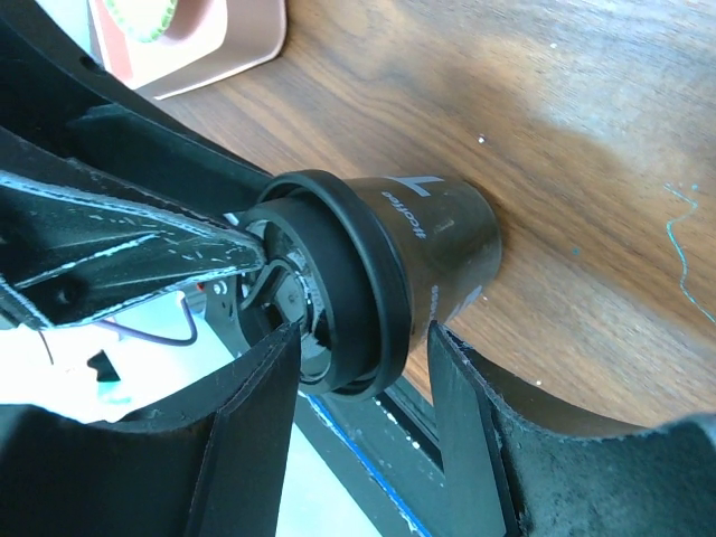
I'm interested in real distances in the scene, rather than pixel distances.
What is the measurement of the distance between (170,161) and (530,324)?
0.176m

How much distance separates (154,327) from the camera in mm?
612

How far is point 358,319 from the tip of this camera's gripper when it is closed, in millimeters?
13

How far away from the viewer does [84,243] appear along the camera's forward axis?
0.478 ft

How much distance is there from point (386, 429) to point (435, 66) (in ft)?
0.778

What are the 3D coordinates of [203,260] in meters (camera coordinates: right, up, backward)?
(-0.058, 0.005, -0.156)

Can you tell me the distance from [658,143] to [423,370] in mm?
175

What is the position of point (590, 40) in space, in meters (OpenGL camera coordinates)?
(0.083, 0.088, -0.162)

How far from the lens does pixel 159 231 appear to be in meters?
0.145

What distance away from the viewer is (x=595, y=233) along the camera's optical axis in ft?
0.592

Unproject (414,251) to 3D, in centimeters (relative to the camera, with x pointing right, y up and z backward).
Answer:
(1.6, 0.8, -14.7)

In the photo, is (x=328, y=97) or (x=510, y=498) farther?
(x=328, y=97)

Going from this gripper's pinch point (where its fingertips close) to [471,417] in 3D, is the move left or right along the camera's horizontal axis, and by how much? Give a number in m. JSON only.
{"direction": "right", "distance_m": 0.022}

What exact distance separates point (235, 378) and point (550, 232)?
0.505 feet

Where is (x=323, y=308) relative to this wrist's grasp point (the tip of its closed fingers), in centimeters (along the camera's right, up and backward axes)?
(-1.2, 0.8, 1.0)

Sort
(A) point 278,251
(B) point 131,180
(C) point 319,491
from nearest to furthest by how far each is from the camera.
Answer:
(A) point 278,251
(B) point 131,180
(C) point 319,491

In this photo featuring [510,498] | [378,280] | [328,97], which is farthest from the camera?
[328,97]

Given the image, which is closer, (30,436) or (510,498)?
(30,436)

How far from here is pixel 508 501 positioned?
0.212 ft

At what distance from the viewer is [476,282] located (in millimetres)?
186

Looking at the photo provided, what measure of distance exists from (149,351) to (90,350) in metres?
0.704

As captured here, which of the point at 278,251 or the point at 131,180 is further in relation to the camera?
the point at 131,180

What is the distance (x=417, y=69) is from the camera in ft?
0.711

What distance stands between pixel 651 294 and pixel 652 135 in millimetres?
61

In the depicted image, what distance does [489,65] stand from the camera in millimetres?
191

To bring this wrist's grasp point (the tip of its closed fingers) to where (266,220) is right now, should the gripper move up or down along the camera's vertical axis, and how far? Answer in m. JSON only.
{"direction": "up", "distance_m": 0.036}

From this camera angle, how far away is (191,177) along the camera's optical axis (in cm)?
17.7
